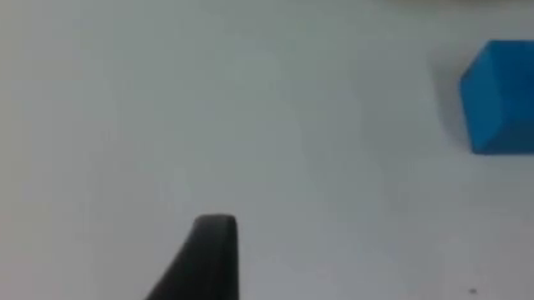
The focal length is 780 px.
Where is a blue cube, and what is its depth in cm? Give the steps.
Location: (525, 95)
Opposite edges: (527, 41), (527, 154)
Size in the image = 154 - 41 = 113 px
Real size ≈ 6.5 cm
Depth = focal length × real size / size in the image = 780 × 6.5 / 113 = 44.9 cm
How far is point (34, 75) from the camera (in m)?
0.438
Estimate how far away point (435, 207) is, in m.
0.426
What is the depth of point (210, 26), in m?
0.469
